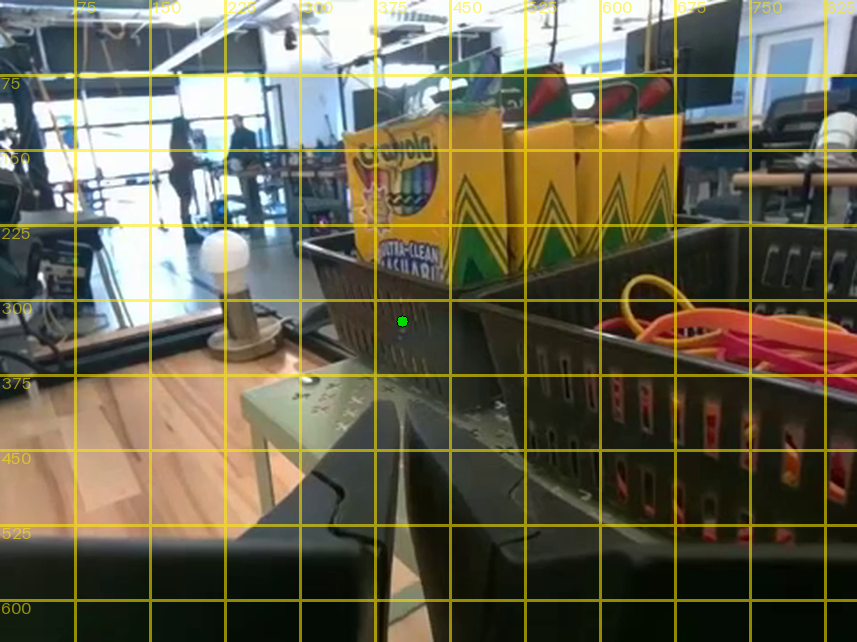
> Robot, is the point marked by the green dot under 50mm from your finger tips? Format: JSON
{"value": false}
